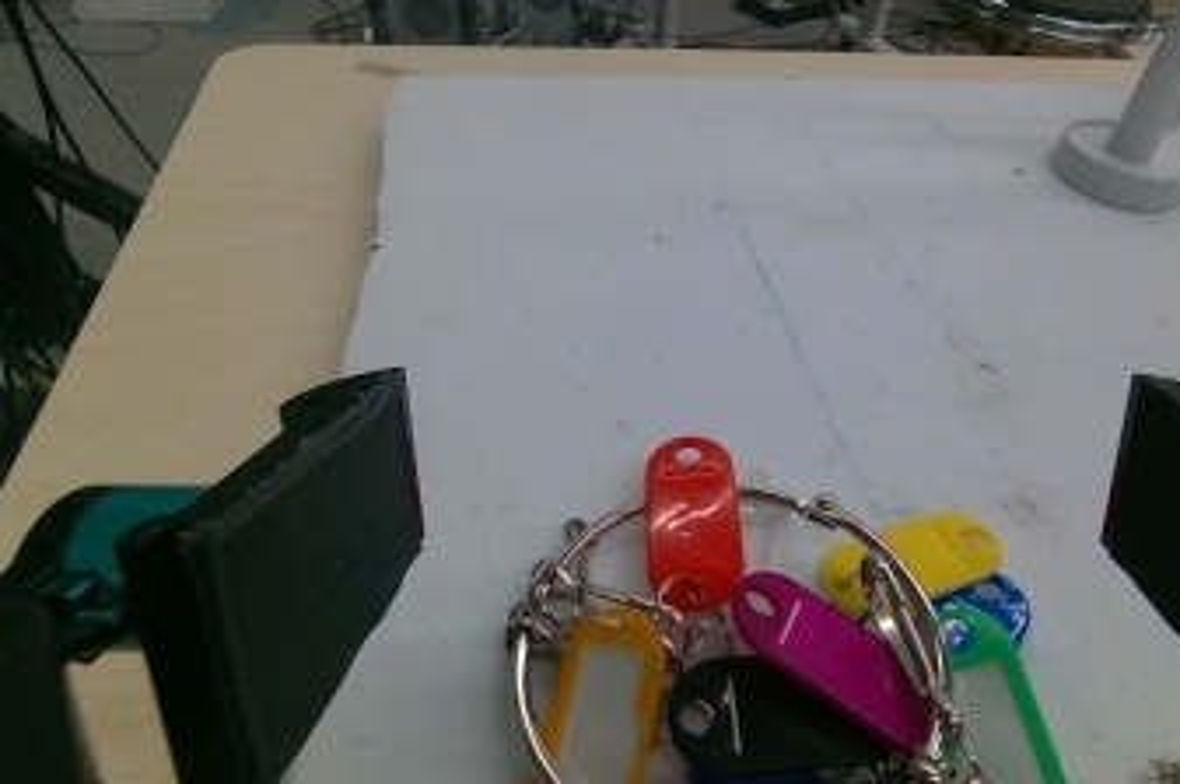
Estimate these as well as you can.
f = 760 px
What would the magenta tag measure tip to tip? Measure in inches. Answer in a sentence.
Answer:
It's 1.7 inches long.
